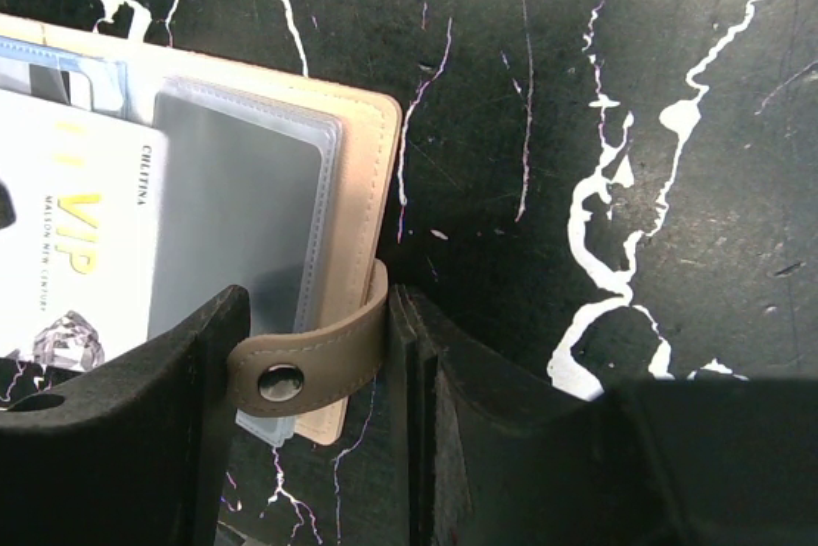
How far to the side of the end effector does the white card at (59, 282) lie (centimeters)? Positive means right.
-7.7

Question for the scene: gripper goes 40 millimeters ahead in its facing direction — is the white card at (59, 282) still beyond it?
nope

